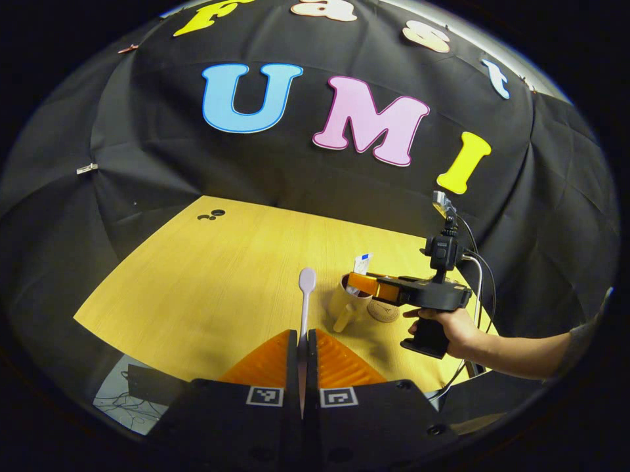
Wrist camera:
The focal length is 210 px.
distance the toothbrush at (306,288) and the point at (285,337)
1.9 inches.
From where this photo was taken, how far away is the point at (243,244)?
23.3 inches.
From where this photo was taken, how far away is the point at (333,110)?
22.3 inches.
